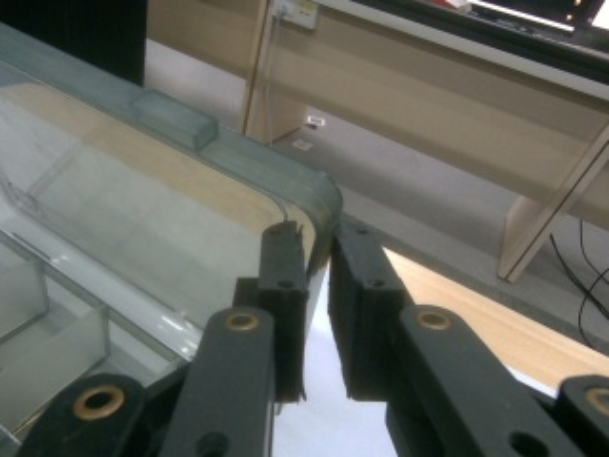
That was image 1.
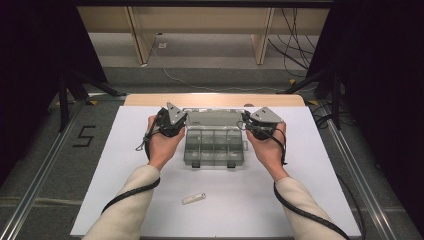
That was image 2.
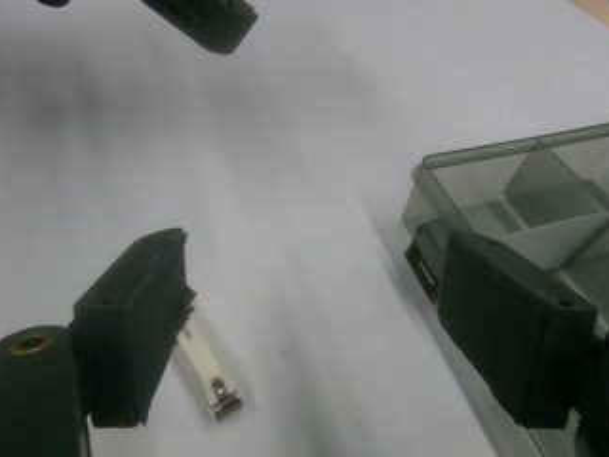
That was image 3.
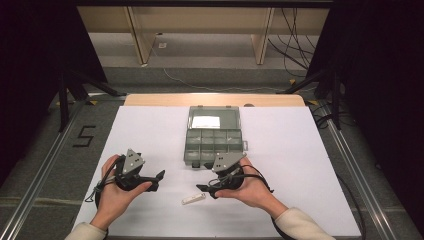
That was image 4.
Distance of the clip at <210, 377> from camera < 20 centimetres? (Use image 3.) Yes
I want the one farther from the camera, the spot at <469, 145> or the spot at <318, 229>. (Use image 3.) spot at <469, 145>
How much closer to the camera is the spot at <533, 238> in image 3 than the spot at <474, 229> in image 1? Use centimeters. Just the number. 167.9
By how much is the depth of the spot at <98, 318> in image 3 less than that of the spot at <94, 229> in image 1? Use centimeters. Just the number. 13.7
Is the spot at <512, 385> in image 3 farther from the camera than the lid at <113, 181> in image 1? No
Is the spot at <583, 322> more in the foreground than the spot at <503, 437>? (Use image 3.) Yes
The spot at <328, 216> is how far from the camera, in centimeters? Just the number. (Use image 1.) 9.8
